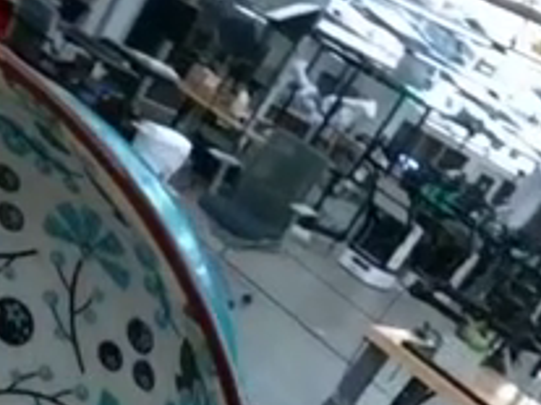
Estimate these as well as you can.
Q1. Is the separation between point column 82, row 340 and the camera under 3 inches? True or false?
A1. false

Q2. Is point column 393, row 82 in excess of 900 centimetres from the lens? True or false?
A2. false

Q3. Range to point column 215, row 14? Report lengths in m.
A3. The depth is 5.698 metres.

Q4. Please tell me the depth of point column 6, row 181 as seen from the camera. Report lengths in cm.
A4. Around 14.3 centimetres.

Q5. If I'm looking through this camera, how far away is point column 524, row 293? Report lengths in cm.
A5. It's about 331.7 centimetres away.

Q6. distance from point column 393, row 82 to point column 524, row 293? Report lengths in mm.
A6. They're about 2568 millimetres apart.

